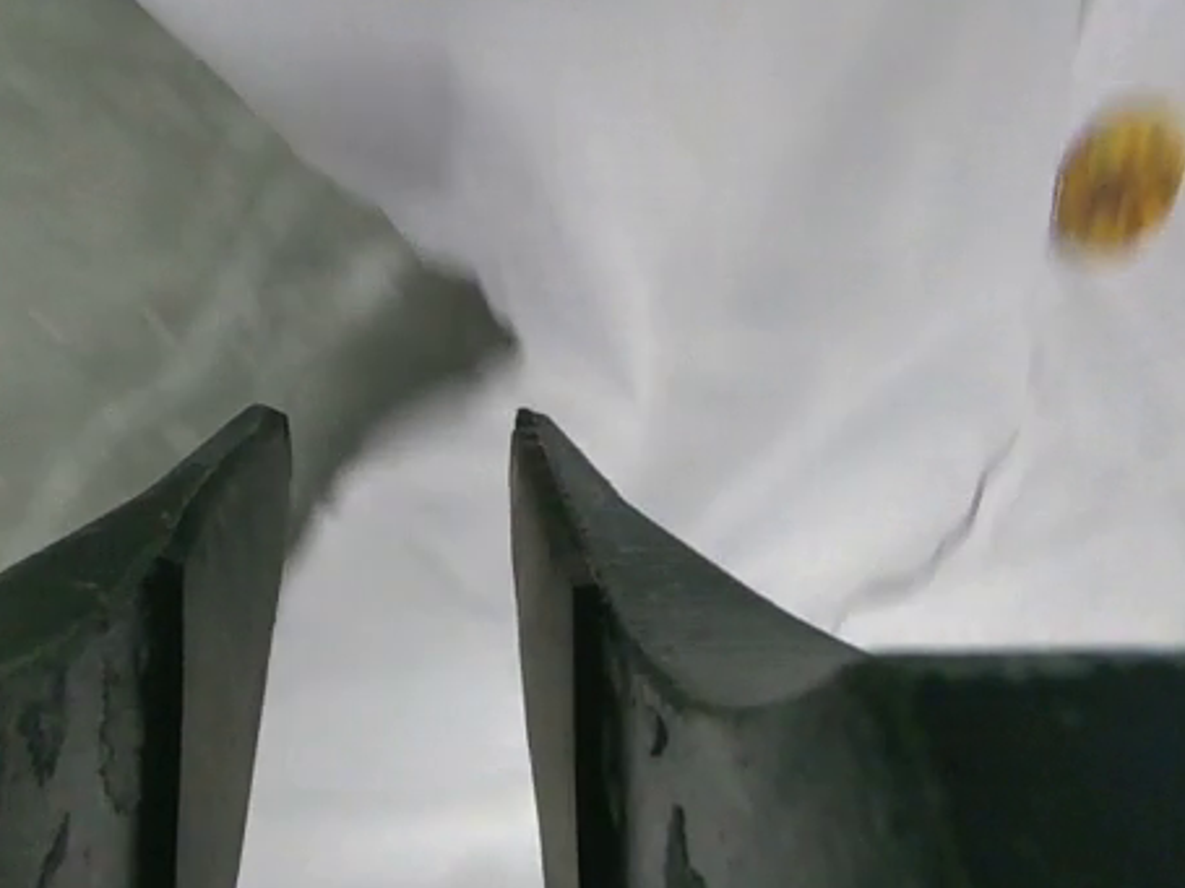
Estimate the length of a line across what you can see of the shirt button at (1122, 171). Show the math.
Actual size ≈ 4.7 cm
Opposite edges: (1094, 255), (1146, 100)
Apparent size = √((1146 - 1094)² + (255 - 100)²) = 163 px
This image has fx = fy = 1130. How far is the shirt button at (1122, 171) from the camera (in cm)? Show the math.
Distance = focal length · actual size / apparent size = 1130 · 4.7 / 163 = 32.6 cm
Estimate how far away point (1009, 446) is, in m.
0.35
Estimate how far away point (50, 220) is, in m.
0.22
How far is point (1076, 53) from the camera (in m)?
0.30
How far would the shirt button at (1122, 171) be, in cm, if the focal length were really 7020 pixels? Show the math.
Distance = focal length · actual size / apparent size = 7020 · 4.7 / 163 = 202.4 cm
